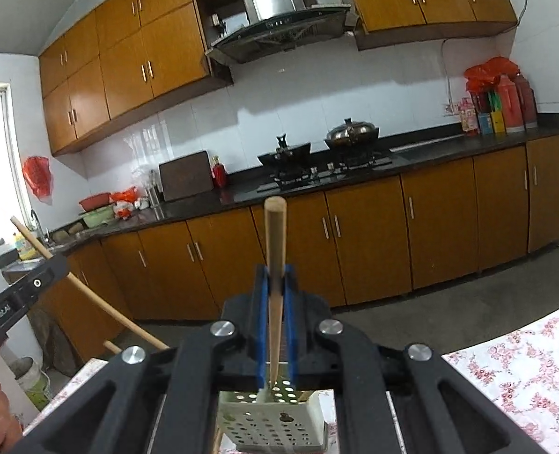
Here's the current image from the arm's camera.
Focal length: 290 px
[request] Depth of pixel column 381, row 72 from the viewer? Measure in m. Format: JSON
[reply] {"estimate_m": 1.59}
[request] In the actual world, pixel column 166, row 372 is how far from pixel column 395, row 320? Measure in m. Format: JSON
[reply] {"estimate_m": 1.51}
[request] How far apart are pixel column 456, row 179 and pixel column 114, row 176 in real space, point to point? Measure in m. Format: JSON
[reply] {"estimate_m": 2.50}
[request] Please compute the straight-line distance between pixel column 397, row 200 and pixel column 381, row 72. Measure in m. Format: JSON
[reply] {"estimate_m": 0.92}
[request] At what distance from the camera does pixel column 397, row 200 appear? Measure in m. Format: JSON
[reply] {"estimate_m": 1.30}
[request] What depth does the camera see pixel column 456, row 179 at? Measure in m. Format: JSON
[reply] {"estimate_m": 1.21}
[request] Checking: how far is pixel column 114, row 176 from my camera right now? Measure in m. Format: JSON
[reply] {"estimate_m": 2.17}
